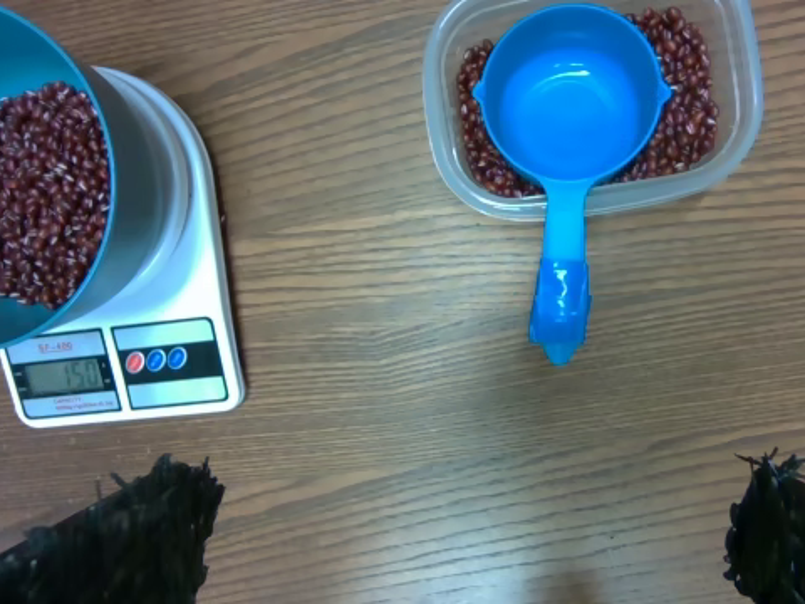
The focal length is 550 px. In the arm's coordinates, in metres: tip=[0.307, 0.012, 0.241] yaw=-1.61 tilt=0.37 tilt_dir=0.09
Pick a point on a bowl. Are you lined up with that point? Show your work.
Bowl: at (733, 94)
Spot straight below the gripper: (502, 332)
Error right in the image ≈ 0.113 m
Error up in the image ≈ 0.127 m
Image right, in the arm's axes = (cos(yaw), sin(yaw)) = (cos(-1.61), sin(-1.61)) = (-0.039, -0.999)
Image up, in the arm's axes = (-sin(yaw), cos(yaw)) = (0.999, -0.039)
Move = error right * image right + error up * image up = 0.113 * (-0.039, -0.999) + 0.127 * (0.999, -0.039) = (0.122, -0.118) m
New position = tip + move = (0.307, 0.012) + (0.122, -0.118) = (0.429, -0.106) m
Distance to move = sqrt(0.122^2 + (-0.118)^2) = 0.170 m
Lined up (within 0.02 m)? 0.170 >= 0.02, so no
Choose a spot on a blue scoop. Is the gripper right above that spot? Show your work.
Blue scoop: at (574, 93)
Spot straight below the gripper: (502, 332)
Error right in the image ≈ 0.038 m
Error up in the image ≈ 0.137 m
Image right, in the arm's axes = (cos(yaw), sin(yaw)) = (cos(-1.61), sin(-1.61)) = (-0.039, -0.999)
Image up, in the arm's axes = (-sin(yaw), cos(yaw)) = (0.999, -0.039)
Move = error right * image right + error up * image up = 0.038 * (-0.039, -0.999) + 0.137 * (0.999, -0.039) = (0.135, -0.043) m
New position = tip + move = (0.307, 0.012) + (0.135, -0.043) = (0.442, -0.031) m
Distance to move = sqrt(0.135^2 + (-0.043)^2) = 0.142 m
Lined up (within 0.02 m)? 0.142 >= 0.02, so no
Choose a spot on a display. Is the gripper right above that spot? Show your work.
Display: at (71, 376)
Spot straight below the gripper: (502, 332)
Error right in the image ≈ -0.277 m
Error up in the image ≈ -0.031 m
Image right, in the arm's axes = (cos(yaw), sin(yaw)) = (cos(-1.61), sin(-1.61)) = (-0.039, -0.999)
Image up, in the arm's axes = (-sin(yaw), cos(yaw)) = (0.999, -0.039)
Move = error right * image right + error up * image up = -0.277 * (-0.039, -0.999) + (-0.031) * (0.999, -0.039) = (-0.020, 0.278) m
New position = tip + move = (0.307, 0.012) + (-0.020, 0.278) = (0.287, 0.290) m
Distance to move = sqrt((-0.020)^2 + 0.278^2) = 0.279 m
Lined up (within 0.02 m)? 0.279 >= 0.02, so no
